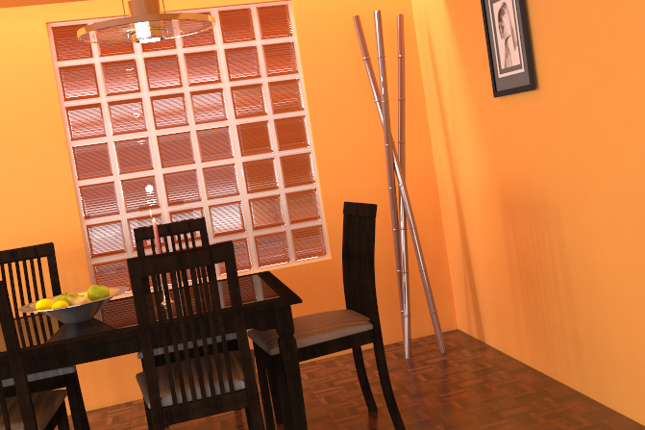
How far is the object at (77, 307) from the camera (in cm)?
275.8
